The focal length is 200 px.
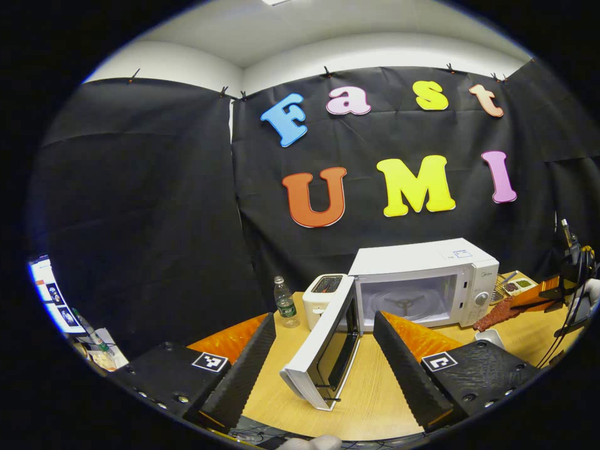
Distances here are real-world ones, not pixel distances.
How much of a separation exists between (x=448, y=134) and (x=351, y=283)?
882 mm

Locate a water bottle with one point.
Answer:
[285,302]

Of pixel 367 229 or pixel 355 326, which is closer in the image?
pixel 355 326

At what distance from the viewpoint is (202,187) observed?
819 mm

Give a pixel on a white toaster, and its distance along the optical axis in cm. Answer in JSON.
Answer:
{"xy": [324, 294], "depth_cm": 53.0}

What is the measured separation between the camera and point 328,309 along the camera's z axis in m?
0.318

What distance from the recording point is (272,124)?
902mm

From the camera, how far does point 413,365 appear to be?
0.059m

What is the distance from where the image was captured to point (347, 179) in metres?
0.840

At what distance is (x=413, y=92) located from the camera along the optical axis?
2.167ft

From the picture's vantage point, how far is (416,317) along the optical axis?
1.419 ft

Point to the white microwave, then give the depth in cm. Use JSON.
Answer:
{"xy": [425, 274], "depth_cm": 37.7}

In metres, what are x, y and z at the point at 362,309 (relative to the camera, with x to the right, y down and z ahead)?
(0.156, 0.248, 0.454)

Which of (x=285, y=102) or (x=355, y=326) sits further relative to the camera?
(x=285, y=102)

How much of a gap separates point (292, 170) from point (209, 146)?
1.464 ft

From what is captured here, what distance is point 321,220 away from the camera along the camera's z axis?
882mm

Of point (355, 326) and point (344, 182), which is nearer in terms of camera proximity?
point (355, 326)

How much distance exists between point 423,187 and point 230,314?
3.671 ft

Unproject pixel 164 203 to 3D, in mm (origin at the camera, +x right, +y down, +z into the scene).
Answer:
(-578, -103, 700)

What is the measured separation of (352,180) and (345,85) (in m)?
0.603
